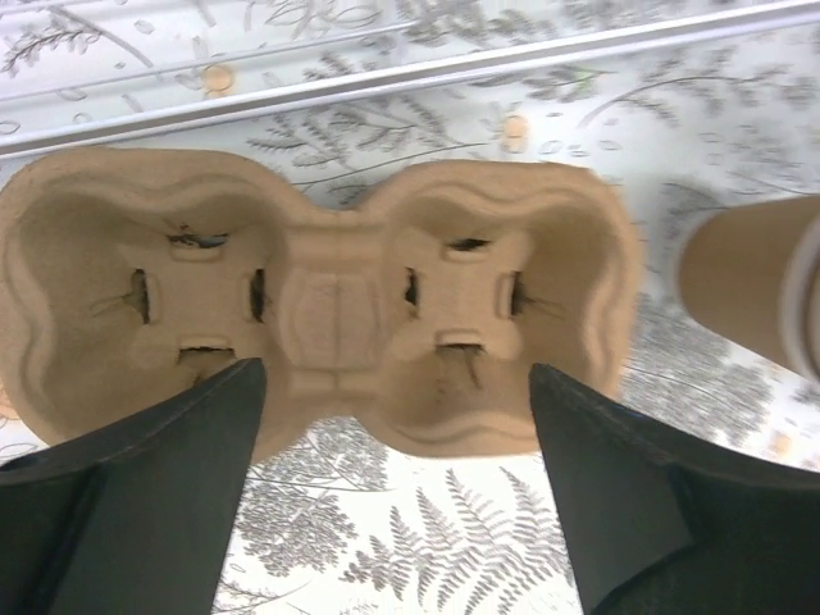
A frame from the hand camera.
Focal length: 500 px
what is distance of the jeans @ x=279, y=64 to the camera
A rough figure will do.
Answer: Not in this picture.
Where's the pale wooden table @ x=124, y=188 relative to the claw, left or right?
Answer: Not in view.
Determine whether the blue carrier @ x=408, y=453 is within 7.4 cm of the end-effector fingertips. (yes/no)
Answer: Not visible.
pulp cup carrier visible? (yes/no)
Answer: Yes.
